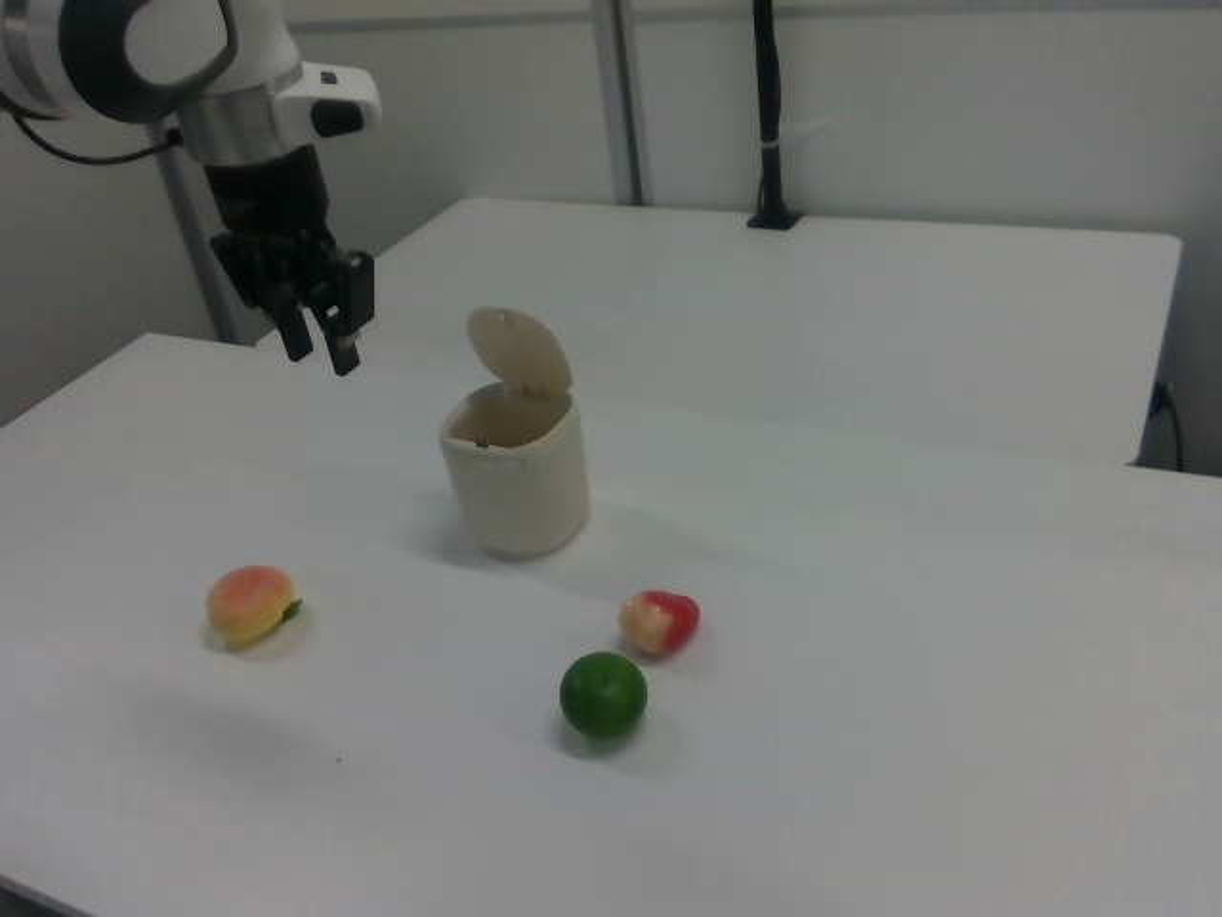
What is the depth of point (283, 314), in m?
0.880
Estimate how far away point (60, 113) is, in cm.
66.2
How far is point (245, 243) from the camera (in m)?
0.840
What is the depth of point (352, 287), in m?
0.807
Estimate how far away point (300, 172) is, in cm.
77.7
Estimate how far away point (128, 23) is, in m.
0.623
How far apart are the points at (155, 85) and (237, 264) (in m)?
0.228
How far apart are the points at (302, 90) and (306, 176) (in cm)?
6.2
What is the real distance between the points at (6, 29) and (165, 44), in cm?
8.2
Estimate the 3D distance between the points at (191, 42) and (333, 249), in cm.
18.3
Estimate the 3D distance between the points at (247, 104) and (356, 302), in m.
0.153
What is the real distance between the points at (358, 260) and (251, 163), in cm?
9.4
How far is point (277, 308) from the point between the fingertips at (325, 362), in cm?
5.4
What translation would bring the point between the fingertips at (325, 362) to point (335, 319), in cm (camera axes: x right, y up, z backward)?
2.0, 2.6, 5.2
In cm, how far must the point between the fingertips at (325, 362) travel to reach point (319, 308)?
7.2
